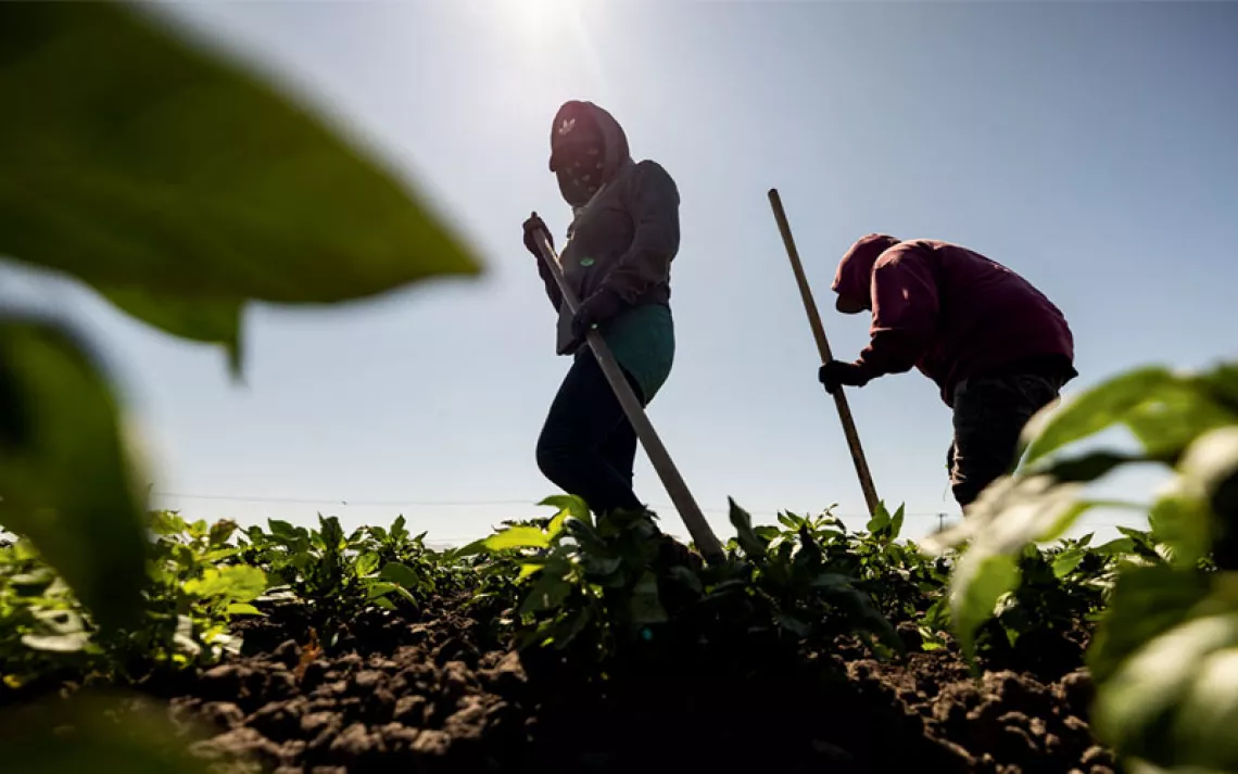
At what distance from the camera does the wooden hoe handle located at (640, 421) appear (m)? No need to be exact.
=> Roughly 2.05 metres.
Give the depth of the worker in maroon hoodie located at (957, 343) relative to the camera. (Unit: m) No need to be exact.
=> Roughly 2.52 metres.
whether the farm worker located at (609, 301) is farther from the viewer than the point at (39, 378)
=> Yes.
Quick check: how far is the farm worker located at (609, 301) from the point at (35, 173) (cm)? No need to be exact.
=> Roughly 177 centimetres.
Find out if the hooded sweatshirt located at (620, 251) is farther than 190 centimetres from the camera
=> Yes.
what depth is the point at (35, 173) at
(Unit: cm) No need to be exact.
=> Roughly 58 centimetres.
